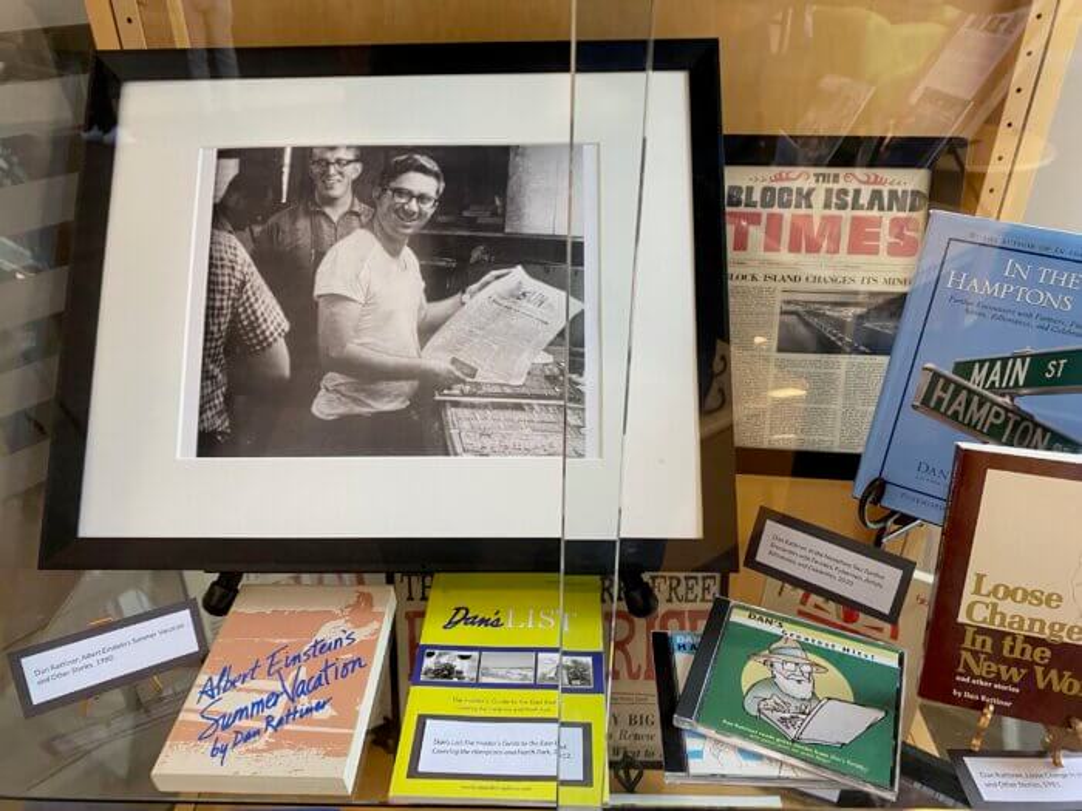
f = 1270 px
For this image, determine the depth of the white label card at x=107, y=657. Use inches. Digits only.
37.8
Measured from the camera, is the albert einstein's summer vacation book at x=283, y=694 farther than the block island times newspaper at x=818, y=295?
No
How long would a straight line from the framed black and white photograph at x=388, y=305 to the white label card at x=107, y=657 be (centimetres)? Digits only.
34.8
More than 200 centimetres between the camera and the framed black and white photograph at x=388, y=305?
No
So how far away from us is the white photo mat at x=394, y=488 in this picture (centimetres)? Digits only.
99.5
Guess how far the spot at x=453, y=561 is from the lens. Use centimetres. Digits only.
98.8
